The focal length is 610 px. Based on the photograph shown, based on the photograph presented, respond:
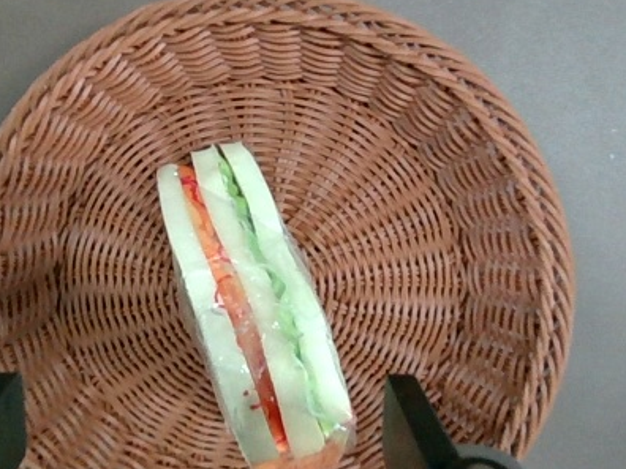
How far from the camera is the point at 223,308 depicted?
250mm

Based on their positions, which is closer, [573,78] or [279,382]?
[279,382]

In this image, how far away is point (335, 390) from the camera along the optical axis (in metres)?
0.231

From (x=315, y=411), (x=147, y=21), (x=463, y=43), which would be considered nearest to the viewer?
(x=315, y=411)

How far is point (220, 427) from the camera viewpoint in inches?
13.41

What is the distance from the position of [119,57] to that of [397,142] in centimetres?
14.7

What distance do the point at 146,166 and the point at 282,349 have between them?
13.1cm

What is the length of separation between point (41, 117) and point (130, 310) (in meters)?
0.114

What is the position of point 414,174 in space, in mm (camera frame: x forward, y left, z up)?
(325, -53, 32)

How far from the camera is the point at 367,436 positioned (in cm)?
35.2

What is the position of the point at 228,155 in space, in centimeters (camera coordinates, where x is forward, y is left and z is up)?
(29.1, 4.1, 3.8)

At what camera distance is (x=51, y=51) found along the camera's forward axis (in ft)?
1.018

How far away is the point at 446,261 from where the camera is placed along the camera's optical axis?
33.4 centimetres

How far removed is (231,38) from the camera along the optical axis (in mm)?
280

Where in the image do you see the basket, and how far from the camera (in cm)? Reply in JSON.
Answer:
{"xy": [440, 212], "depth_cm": 32.9}

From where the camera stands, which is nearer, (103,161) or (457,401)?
(103,161)

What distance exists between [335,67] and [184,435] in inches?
8.41

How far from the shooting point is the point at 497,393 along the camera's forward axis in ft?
1.050
